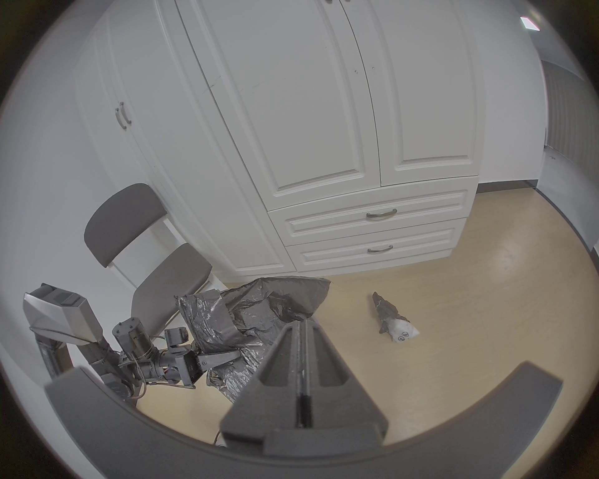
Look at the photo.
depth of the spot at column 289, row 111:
13.9 inches
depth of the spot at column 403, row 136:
13.9 inches
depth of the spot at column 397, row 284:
26.0 inches
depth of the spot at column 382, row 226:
22.2 inches
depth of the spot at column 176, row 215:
25.1 inches
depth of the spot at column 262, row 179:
19.6 inches
